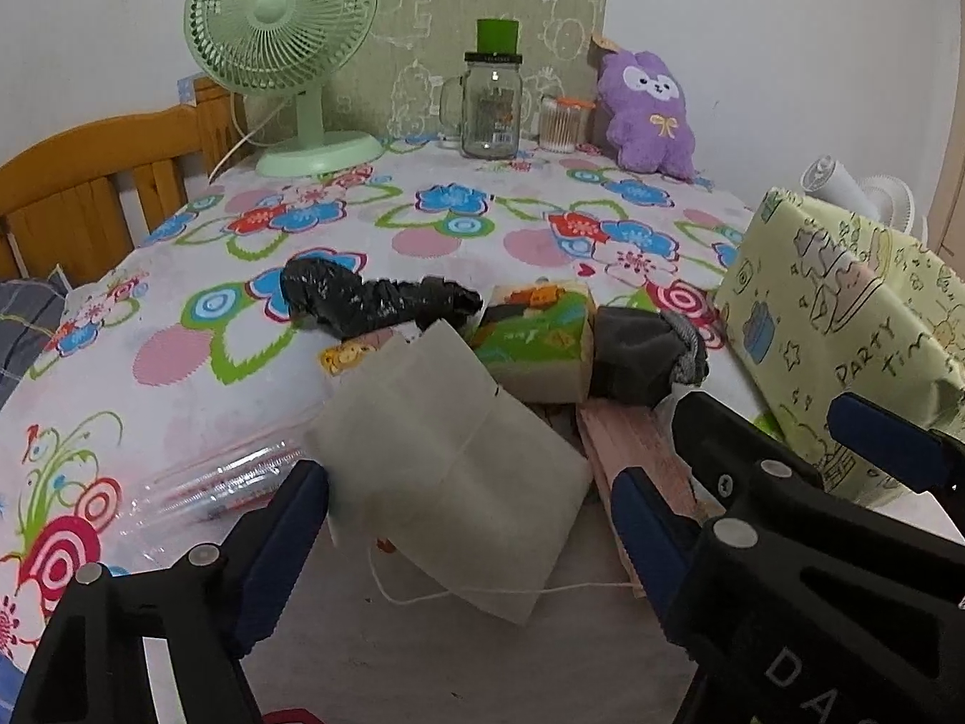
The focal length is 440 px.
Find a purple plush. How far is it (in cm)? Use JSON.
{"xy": [653, 116], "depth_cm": 49.6}
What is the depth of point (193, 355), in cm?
22.1
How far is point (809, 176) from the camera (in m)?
0.572
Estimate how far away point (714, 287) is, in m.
0.295
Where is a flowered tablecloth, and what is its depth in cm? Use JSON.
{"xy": [189, 351], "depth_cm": 22.4}
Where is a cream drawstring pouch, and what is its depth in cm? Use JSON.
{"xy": [454, 463], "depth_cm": 12.7}
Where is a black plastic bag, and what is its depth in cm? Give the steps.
Pixel: (375, 296)
Opposite edges: (280, 288), (466, 323)
Size in pixels = sqrt((466 - 280)^2 + (323 - 288)^2) = 189 px
True size: about 9.7 cm
Depth = focal length * true size / size in pixels = 440 * 9.7 / 189 = 22.6 cm
